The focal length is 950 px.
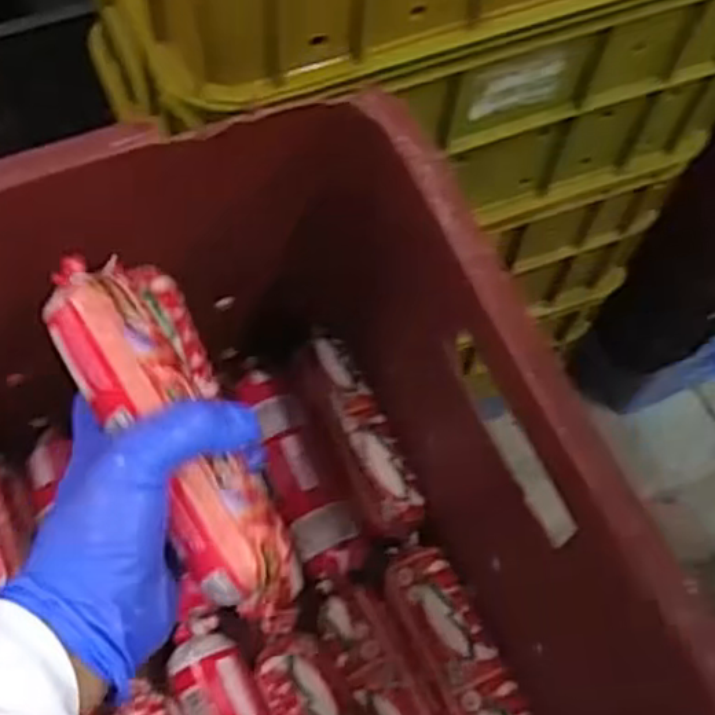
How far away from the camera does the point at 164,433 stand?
362 millimetres

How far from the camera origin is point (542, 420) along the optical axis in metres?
0.378

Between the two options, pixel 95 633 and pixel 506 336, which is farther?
pixel 506 336

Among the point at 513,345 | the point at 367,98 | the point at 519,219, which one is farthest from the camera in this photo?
the point at 519,219

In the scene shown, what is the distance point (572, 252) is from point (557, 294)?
8.4cm

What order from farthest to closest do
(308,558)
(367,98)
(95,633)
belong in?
(308,558) → (367,98) → (95,633)

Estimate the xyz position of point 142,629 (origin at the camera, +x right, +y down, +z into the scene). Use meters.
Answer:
(-0.080, 0.101, 0.351)

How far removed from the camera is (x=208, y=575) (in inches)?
14.48

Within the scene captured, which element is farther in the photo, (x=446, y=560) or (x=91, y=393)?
(x=446, y=560)

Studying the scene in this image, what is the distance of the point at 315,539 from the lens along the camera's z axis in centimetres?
54.2

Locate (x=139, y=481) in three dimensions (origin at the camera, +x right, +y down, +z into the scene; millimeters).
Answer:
(-82, 47, 355)

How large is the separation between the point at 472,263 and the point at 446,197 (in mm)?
35

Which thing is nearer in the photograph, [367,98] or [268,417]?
[367,98]

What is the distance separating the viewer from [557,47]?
659 mm

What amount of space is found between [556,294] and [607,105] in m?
0.321

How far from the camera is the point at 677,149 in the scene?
2.780 feet

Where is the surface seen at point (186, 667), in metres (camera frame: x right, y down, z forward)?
(-0.093, 0.168, 0.512)

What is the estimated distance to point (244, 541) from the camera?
14.51 inches

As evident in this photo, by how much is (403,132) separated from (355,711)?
0.302 metres

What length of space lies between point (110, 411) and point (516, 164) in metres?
0.503

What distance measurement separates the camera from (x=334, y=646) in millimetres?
522

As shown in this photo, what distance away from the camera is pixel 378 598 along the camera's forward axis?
549mm

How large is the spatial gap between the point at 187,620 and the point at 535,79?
44.1cm
